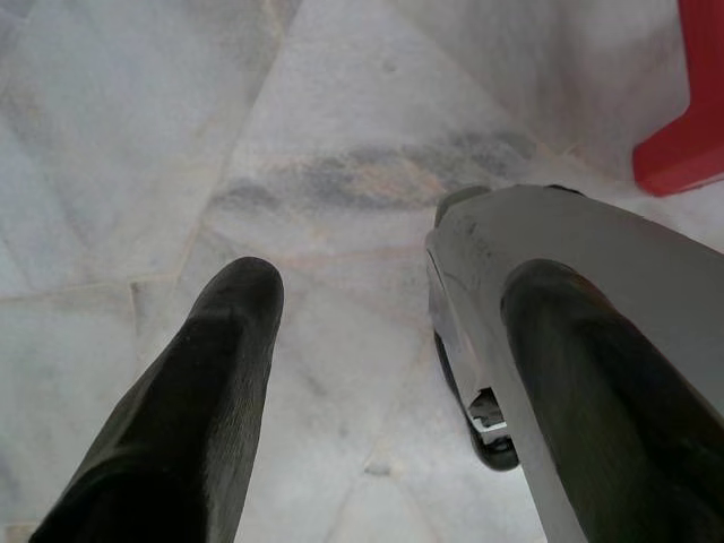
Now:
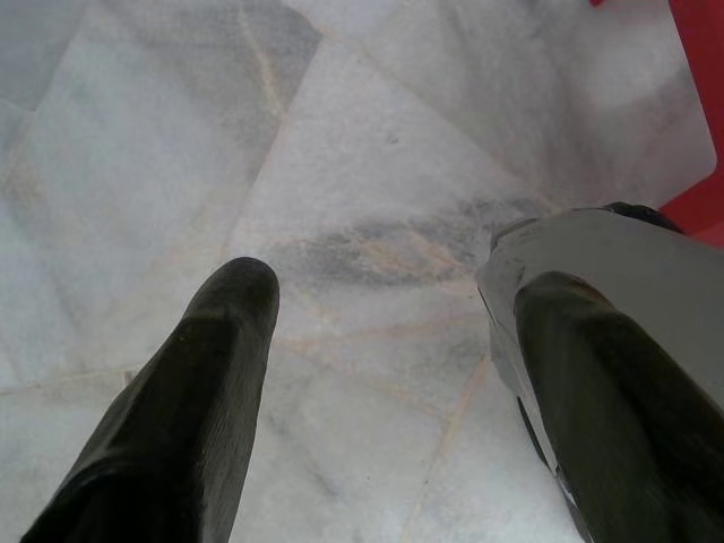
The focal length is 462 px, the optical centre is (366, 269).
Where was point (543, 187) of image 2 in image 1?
[530, 121]
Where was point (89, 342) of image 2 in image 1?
[96, 254]
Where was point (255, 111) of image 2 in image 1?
[254, 31]
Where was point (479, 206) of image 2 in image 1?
[468, 137]
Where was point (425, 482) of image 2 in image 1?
[405, 386]
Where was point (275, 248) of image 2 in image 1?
[273, 170]
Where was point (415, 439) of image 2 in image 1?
[398, 349]
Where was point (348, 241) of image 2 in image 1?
[343, 166]
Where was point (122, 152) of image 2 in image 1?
[121, 67]
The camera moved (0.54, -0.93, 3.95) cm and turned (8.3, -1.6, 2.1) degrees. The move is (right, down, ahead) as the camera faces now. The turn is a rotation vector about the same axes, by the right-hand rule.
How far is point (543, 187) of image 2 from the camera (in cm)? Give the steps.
Match in image 1: (530, 121)
Lens distortion: small
Without the rotation = (530, 121) rotated by (-8.3, 1.6, -2.1) degrees = (534, 185)
Shift in x = 534 - 543 = -9 px, too small to triangulate
Depth by eye ≈ 48.0 cm
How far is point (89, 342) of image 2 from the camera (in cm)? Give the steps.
Match in image 1: (96, 254)
Lens distortion: small
Without the rotation = (96, 254) rotated by (-8.3, 1.6, -2.1) degrees = (112, 330)
Shift in x = 112 - 89 = 23 px
Pixels from centre = 112 - 366 = -254 px
Depth = (focal length · move right - pixels from centre · move ahead) / shift = (462 · 0.54 - (-254) · 3.95) / 23 = (249.48 - (-1003.3)) / 23 = 1252.78 / 23 = 54.5 cm
